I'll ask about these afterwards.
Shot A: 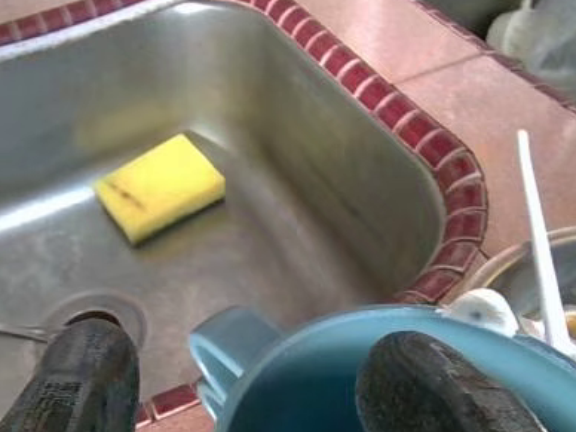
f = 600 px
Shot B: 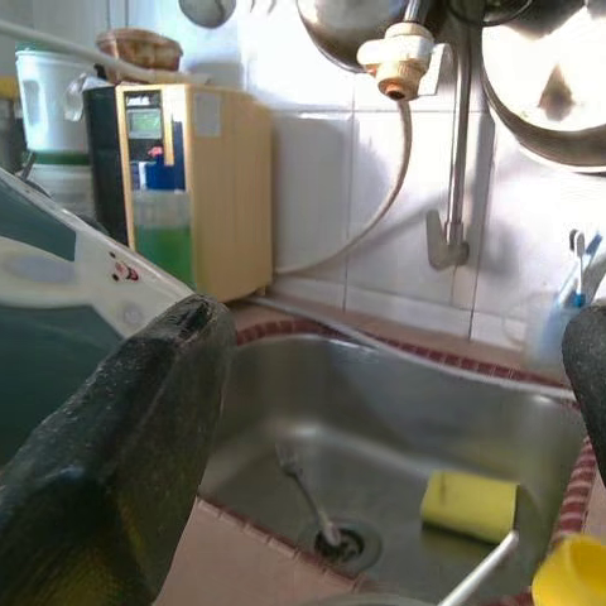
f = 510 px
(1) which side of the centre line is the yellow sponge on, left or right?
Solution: Right
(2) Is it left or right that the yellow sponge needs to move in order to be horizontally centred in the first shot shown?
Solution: Right
